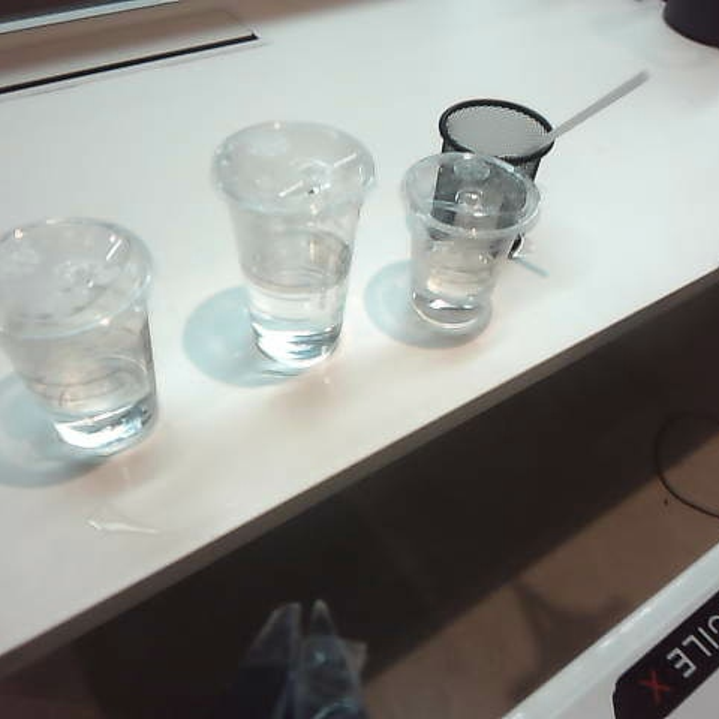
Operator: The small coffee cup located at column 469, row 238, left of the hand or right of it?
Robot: Right
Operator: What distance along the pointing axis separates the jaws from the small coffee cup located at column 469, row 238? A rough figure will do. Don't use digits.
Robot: Thirty-six centimetres
